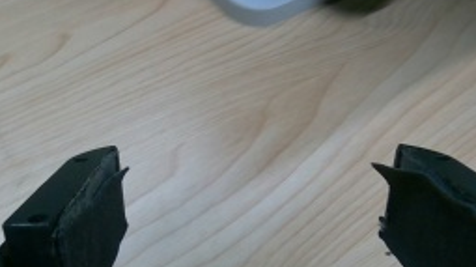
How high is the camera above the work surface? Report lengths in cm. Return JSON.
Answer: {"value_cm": 16.2}
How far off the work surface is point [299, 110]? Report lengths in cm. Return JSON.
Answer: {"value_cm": 0.0}
